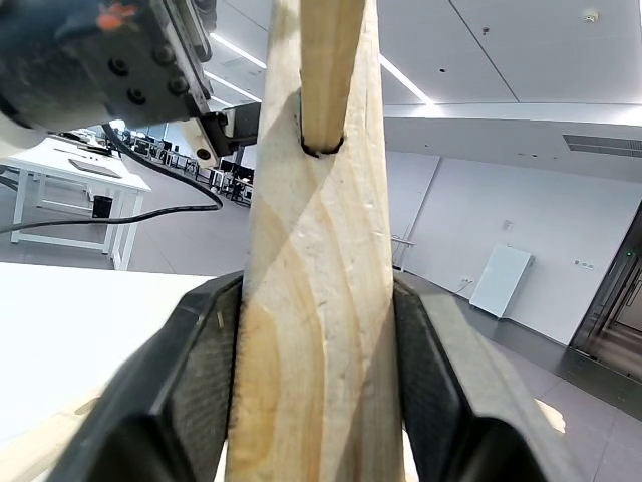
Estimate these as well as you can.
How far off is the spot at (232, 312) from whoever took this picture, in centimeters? 7 centimeters
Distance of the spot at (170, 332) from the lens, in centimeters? 6 centimeters
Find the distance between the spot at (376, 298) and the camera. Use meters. 0.08 meters
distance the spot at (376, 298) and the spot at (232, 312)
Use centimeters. 4 centimeters
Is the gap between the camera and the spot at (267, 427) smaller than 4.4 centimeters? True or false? False
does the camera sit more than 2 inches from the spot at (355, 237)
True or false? True
